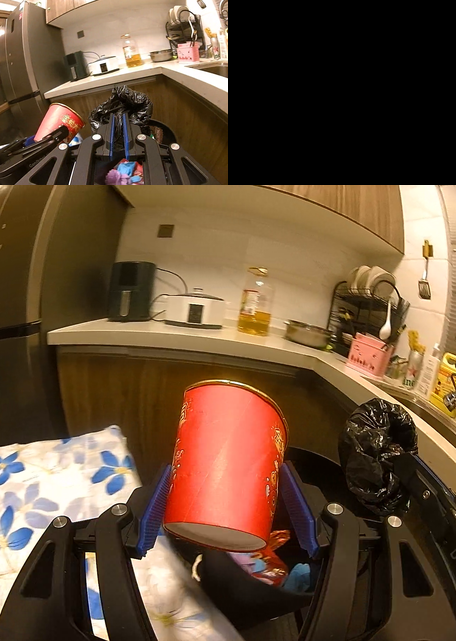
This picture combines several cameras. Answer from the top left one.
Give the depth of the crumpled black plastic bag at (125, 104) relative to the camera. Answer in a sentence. The crumpled black plastic bag at (125, 104) has a depth from the camera of 14.7 cm.
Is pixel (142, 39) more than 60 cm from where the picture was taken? yep
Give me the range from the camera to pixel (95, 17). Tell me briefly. The distance between the lens and pixel (95, 17) is 110.1 cm.
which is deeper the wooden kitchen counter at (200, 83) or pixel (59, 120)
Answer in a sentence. Of the wooden kitchen counter at (200, 83) and pixel (59, 120), the one with the larger depth is the wooden kitchen counter at (200, 83).
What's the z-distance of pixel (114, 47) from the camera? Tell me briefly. Looking through the camera, pixel (114, 47) is about 119.1 cm away.
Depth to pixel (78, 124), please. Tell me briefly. Pixel (78, 124) lies at roughly 18.5 cm from the camera.
